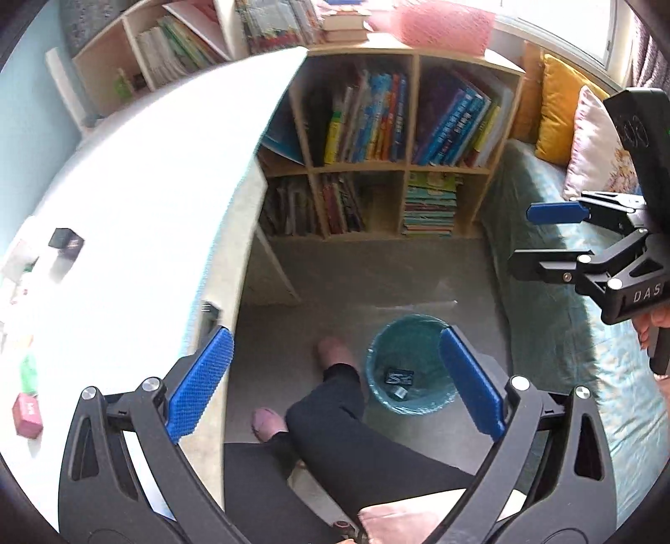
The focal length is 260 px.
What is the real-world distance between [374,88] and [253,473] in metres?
0.812

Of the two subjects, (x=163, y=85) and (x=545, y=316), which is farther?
(x=545, y=316)

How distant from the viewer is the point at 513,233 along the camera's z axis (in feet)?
2.370

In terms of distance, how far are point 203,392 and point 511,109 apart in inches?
31.94

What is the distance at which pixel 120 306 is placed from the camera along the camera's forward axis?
12.2 centimetres

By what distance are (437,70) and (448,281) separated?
747 millimetres

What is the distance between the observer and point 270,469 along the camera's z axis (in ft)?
0.976

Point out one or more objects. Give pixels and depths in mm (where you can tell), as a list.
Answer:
- white desk (138, 201): 175 mm
- black box (66, 243)
- pink box (27, 416)
- bookshelf (398, 168): 721 mm
- teal-lined trash bin (413, 364): 730 mm

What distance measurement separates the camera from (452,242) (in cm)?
99.4

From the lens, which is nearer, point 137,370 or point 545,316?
point 137,370

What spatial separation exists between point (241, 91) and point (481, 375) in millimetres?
373

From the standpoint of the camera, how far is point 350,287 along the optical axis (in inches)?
37.12

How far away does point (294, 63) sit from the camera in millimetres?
325

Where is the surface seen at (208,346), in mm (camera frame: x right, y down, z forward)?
(-51, 34, 90)

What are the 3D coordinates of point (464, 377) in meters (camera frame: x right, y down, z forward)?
(0.048, 0.043, 0.081)

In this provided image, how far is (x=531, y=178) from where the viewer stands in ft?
1.931

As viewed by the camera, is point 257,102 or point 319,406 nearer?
point 257,102

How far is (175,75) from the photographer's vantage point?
1.412ft
